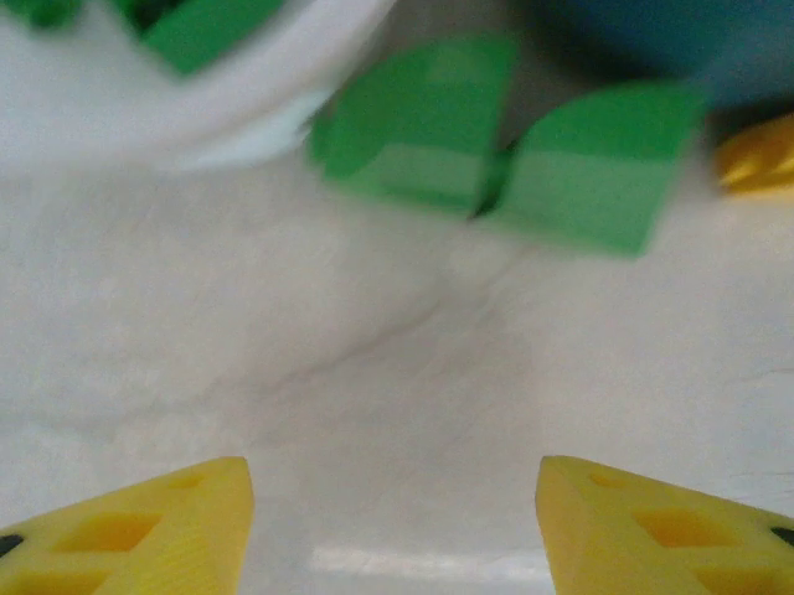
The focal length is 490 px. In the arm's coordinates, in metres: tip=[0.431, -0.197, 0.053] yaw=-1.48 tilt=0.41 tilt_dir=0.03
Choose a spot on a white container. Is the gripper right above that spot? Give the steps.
White container: at (186, 118)
Spot straight below the gripper: (389, 431)
Gap right in the picture ≈ -0.048 m
Gap up in the picture ≈ 0.078 m
Picture right, in the arm's axes = (cos(yaw), sin(yaw)) = (cos(-1.48), sin(-1.48)) = (0.091, -0.996)
Picture up, in the arm's axes = (-sin(yaw), cos(yaw)) = (0.996, 0.091)
Move = gap right × picture right + gap up × picture up = -0.048 × (0.091, -0.996) + 0.078 × (0.996, 0.091) = (0.073, 0.055) m
Target = tip + move = (0.431, -0.197) + (0.073, 0.055) = (0.504, -0.142) m
Length of the move = √(0.073² + 0.055²) = 0.091 m
Lined up (within 0.02 m)? 0.091 ≥ 0.02, so no
